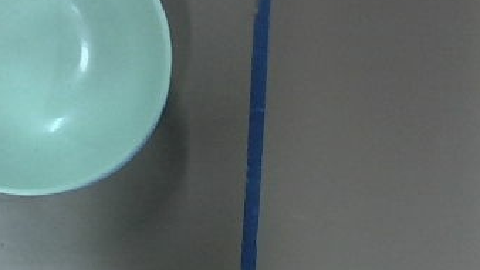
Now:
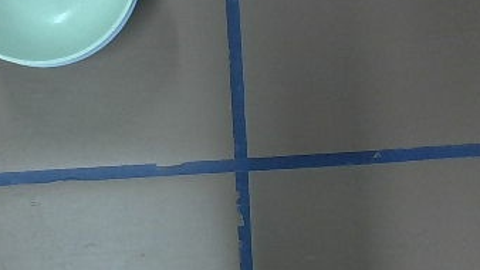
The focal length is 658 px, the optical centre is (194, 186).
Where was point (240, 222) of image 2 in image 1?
out of view
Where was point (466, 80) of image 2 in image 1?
out of view
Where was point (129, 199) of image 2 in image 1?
out of view
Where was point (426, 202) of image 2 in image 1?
out of view
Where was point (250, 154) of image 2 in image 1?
out of view
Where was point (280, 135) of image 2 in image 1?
[293, 268]
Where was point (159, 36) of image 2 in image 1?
[164, 143]
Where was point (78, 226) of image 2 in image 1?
out of view
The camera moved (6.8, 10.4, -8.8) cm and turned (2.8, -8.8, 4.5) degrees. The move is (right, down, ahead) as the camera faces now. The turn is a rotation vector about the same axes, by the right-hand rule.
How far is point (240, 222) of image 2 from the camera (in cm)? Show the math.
Match in image 1: out of view, so can't triangulate
Depth: about 50.4 cm
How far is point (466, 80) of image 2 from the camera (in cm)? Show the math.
Match in image 1: out of view, so can't triangulate
Depth: about 49.1 cm
